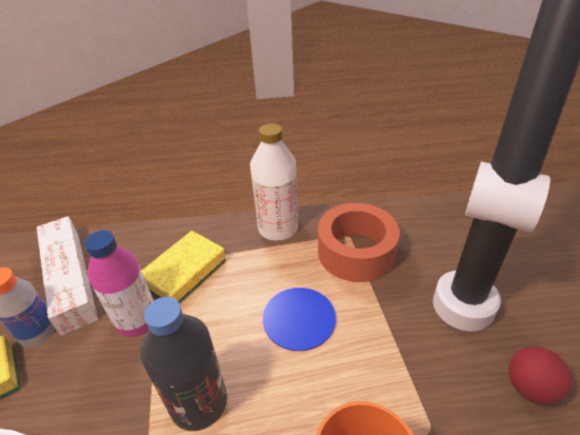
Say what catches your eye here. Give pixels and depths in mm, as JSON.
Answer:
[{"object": "bottle", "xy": [275, 185], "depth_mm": 573}, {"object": "ball", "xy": [540, 375], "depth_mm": 418}]

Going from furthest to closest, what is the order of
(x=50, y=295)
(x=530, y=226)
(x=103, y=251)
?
(x=50, y=295) > (x=103, y=251) > (x=530, y=226)

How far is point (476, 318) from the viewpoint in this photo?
1.616 feet

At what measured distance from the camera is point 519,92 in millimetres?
376

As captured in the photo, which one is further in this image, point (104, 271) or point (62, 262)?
point (62, 262)

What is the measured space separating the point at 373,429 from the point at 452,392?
141 mm

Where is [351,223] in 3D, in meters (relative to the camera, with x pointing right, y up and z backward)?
(0.091, -0.009, -0.629)

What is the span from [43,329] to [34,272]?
0.13m

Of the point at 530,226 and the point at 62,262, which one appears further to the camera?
the point at 62,262

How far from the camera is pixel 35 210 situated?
1.83 meters

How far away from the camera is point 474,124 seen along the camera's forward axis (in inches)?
87.19

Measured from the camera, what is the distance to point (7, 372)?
466 millimetres

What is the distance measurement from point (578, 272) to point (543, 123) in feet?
1.02

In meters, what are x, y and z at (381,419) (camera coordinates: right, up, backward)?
(0.076, -0.168, -0.352)

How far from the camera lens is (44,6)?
92.09 inches

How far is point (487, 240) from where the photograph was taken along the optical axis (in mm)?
434

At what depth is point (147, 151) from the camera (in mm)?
2153

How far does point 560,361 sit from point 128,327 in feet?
1.56
